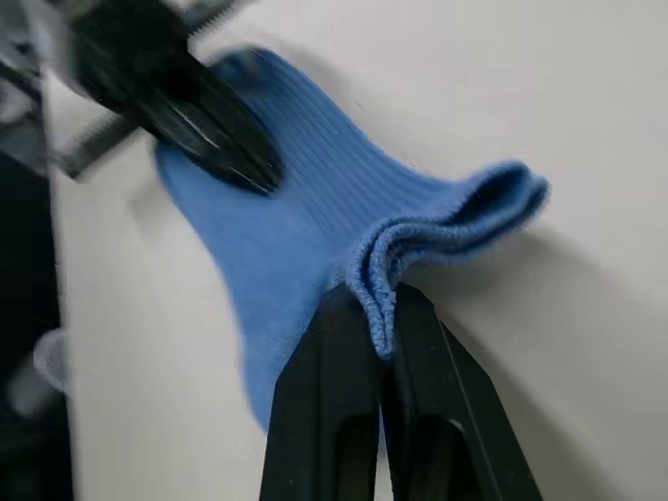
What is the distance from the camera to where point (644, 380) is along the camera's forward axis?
0.09 metres

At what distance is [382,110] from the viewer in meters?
0.17

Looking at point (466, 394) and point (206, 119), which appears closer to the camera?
point (466, 394)

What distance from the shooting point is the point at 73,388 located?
0.527ft

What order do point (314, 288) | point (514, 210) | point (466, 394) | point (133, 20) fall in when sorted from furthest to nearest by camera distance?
point (133, 20) > point (314, 288) > point (514, 210) > point (466, 394)

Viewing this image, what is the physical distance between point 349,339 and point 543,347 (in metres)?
0.06

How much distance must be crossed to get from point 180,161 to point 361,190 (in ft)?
0.32

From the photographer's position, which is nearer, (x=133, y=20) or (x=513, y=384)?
(x=513, y=384)

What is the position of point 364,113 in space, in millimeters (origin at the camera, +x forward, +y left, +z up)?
(168, -12, 56)

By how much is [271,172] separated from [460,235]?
0.10 metres

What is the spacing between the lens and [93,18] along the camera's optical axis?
0.488 feet

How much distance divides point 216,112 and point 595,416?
165mm

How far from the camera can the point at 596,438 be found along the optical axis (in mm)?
92

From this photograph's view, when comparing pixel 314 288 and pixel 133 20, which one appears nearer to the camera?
pixel 314 288

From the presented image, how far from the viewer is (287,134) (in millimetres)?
175

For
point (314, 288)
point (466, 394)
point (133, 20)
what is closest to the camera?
point (466, 394)

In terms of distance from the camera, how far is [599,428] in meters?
0.09

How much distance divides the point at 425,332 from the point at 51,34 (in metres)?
0.18

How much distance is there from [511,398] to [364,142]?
99 mm

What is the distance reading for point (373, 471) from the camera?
61mm

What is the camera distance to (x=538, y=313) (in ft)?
0.35

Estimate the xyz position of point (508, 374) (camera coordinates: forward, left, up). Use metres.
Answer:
(0.103, -0.044, -0.032)

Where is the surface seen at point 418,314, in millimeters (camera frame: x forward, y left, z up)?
(73, -15, -12)
